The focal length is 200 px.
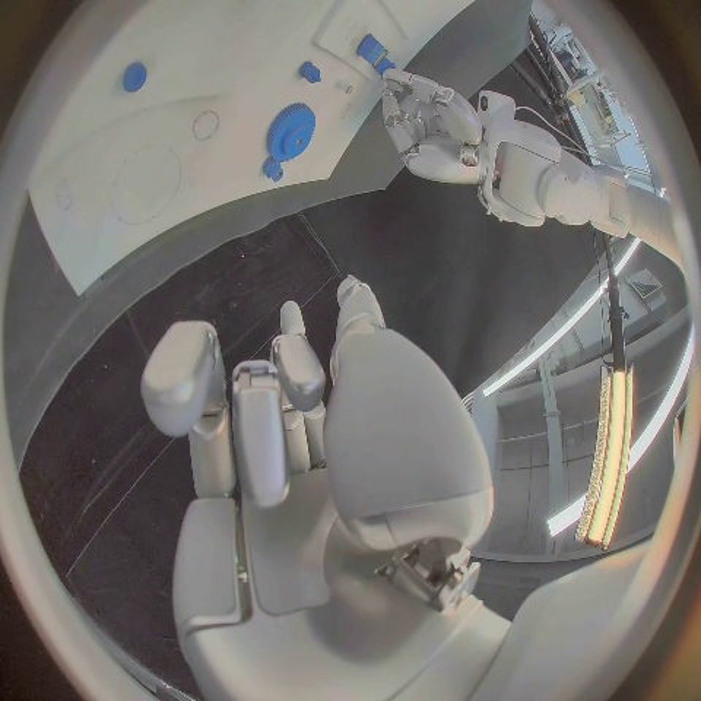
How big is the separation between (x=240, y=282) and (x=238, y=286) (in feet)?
0.050

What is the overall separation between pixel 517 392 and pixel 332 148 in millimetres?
3182

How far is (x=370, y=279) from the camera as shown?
0.883 meters

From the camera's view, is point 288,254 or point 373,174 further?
point 288,254

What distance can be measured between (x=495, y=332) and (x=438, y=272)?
40.5cm

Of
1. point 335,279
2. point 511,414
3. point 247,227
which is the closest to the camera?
point 247,227

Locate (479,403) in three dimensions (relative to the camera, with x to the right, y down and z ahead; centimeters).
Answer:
(160.5, 51.8, 199.0)

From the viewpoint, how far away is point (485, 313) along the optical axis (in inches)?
31.35

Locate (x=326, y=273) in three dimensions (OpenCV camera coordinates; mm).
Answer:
(-85, -279, 882)

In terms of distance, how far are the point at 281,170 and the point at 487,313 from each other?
966mm

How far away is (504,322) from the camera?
0.780 metres

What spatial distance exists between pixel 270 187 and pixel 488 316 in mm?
980

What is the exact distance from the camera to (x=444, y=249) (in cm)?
73.0

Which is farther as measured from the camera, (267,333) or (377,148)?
(267,333)

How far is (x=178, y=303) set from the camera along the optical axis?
544 mm

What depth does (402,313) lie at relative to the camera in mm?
920

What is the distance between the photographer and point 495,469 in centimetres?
209.5

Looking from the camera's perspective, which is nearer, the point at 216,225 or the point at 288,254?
the point at 216,225

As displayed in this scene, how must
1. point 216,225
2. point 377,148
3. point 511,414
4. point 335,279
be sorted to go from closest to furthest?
point 216,225 < point 377,148 < point 335,279 < point 511,414

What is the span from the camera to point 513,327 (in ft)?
2.542

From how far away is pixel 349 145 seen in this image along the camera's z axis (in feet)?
0.871

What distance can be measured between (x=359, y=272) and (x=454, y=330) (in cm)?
52.0

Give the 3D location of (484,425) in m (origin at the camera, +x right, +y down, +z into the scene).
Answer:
(1.738, 0.762, 2.030)
